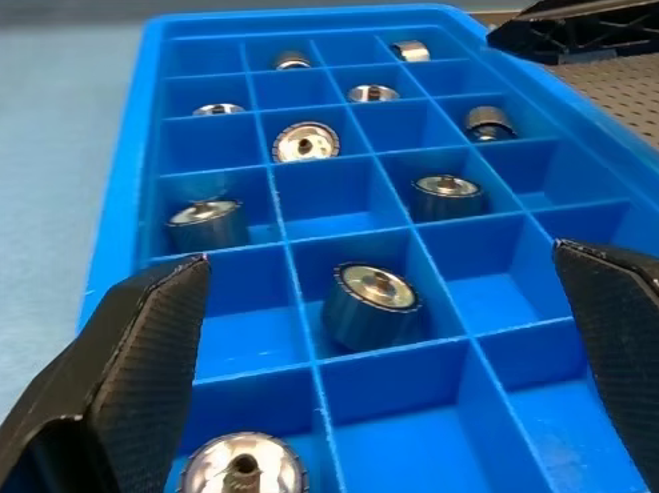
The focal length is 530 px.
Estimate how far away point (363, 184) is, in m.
0.258
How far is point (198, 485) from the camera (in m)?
0.135
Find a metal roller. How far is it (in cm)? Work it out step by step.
Location: (371, 309)
Edge pixels: (325, 301), (419, 319)
Size in pixels = √((419 - 325)² + (319 - 301)²) = 96 px
Real size ≈ 3.5 cm
Depth = focal length × real size / size in pixels = 530 × 3.5 / 96 = 19.3 cm
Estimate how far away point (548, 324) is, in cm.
17.4
